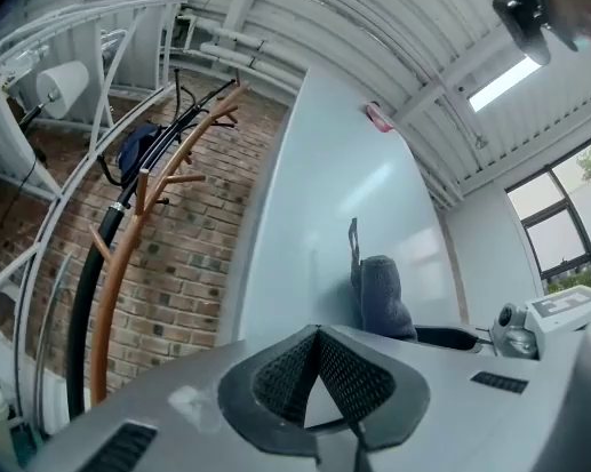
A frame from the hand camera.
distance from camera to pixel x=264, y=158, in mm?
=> 1046 millimeters
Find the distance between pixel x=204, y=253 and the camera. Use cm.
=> 69.2 centimeters
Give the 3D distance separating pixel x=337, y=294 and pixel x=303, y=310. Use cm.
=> 4.1 centimeters
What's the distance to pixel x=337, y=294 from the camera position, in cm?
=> 16.0 centimeters
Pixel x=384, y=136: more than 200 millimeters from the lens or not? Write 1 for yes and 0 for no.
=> 1
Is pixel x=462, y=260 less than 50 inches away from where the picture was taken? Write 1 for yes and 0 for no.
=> 0
